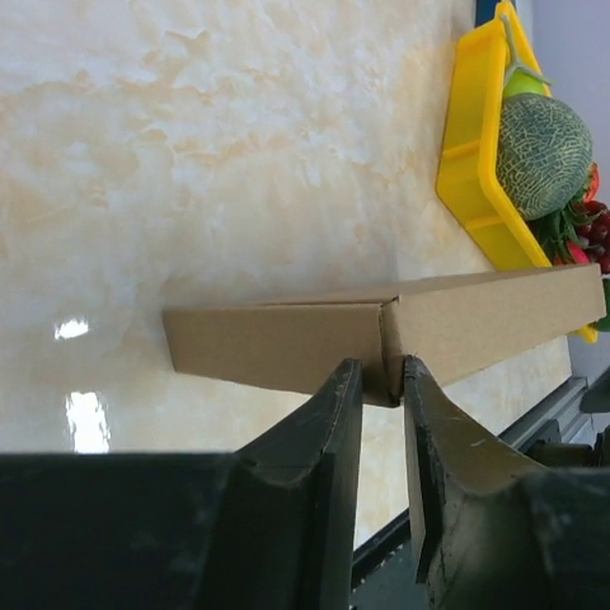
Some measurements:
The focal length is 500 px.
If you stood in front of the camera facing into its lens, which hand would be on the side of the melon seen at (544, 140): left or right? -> left
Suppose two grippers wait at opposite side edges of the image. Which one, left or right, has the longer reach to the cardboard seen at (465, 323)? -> left
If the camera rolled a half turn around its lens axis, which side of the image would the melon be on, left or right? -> left
